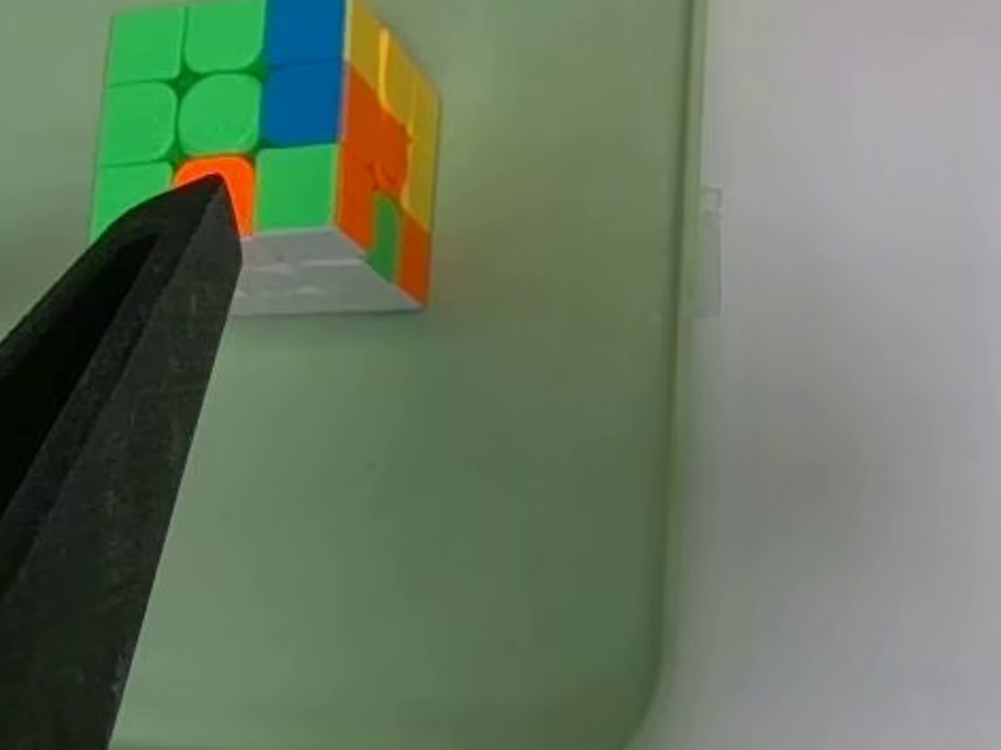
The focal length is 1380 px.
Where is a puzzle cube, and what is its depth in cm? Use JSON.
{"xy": [273, 96], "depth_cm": 28.6}
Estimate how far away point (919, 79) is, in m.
0.322
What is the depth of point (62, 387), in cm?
9.4
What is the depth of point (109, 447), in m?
0.092
